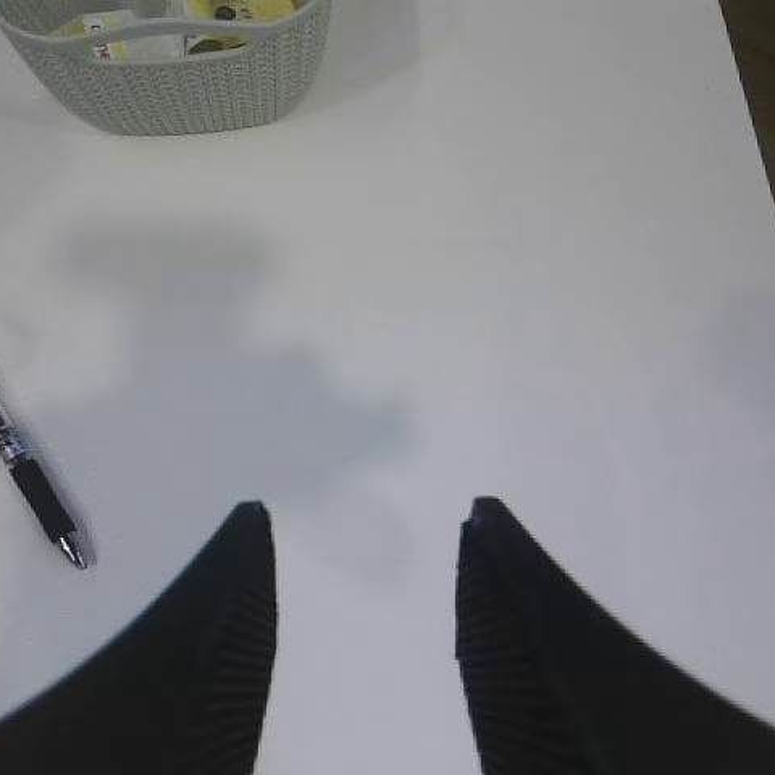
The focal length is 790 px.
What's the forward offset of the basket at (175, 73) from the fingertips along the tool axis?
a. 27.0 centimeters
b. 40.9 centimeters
a. 27.0 centimeters
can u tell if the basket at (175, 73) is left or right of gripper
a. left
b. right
a. left
